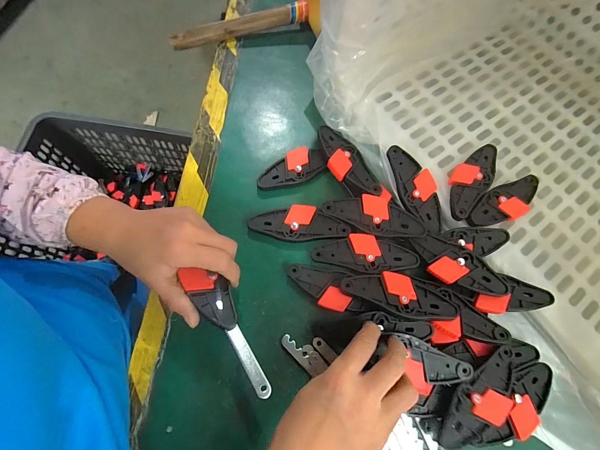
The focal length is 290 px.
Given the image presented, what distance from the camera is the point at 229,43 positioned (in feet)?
1.55

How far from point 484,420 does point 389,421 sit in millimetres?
125

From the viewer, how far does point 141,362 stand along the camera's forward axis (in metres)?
0.31

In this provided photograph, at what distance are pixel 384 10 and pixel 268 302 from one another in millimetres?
384

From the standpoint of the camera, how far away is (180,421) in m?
0.30

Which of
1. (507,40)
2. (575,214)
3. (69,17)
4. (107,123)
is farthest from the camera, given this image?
(69,17)

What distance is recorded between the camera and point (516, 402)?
0.31 metres

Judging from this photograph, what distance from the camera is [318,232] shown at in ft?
1.21

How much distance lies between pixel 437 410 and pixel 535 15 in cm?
62.1

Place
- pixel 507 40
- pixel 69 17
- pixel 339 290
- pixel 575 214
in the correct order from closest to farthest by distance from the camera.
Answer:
pixel 339 290
pixel 575 214
pixel 507 40
pixel 69 17

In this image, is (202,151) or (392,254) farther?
(202,151)

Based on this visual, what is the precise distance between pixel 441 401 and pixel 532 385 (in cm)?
10.5

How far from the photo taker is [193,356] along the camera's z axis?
0.32m

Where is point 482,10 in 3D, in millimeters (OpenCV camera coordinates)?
(295, -347, 470)

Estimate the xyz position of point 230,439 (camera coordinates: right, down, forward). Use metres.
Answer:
(-0.070, 0.217, 0.295)

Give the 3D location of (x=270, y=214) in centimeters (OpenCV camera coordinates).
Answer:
(-3.8, -1.3, 36.9)

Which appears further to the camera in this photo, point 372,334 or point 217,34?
point 217,34

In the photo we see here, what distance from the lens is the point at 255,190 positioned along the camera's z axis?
1.269ft

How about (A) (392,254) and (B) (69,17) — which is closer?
(A) (392,254)

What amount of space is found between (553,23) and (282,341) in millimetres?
642

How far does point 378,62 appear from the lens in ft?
1.39

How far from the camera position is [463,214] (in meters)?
0.37

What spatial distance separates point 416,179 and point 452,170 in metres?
0.06
